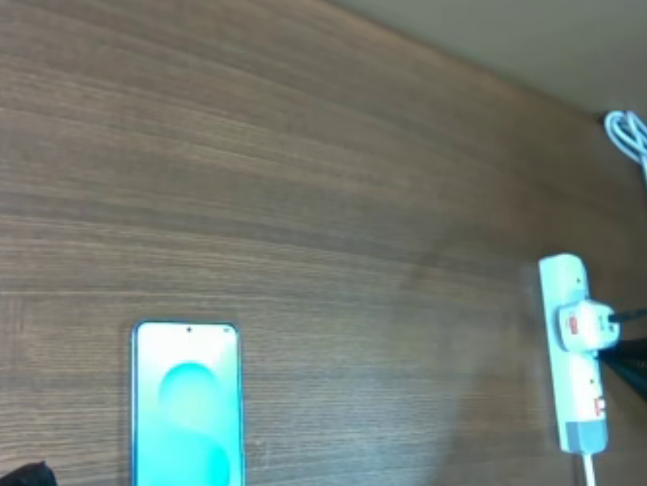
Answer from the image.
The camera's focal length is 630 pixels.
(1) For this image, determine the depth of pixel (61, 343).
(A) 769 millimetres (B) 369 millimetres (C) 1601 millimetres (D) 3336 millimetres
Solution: B
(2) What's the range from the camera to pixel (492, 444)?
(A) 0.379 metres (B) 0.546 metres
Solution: B
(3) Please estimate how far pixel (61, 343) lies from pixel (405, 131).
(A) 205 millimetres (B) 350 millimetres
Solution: B
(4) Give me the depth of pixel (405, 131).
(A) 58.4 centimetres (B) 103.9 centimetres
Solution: A
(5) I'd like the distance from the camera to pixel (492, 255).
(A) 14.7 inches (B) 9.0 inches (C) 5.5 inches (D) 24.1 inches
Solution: D
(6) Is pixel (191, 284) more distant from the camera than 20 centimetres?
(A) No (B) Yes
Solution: B
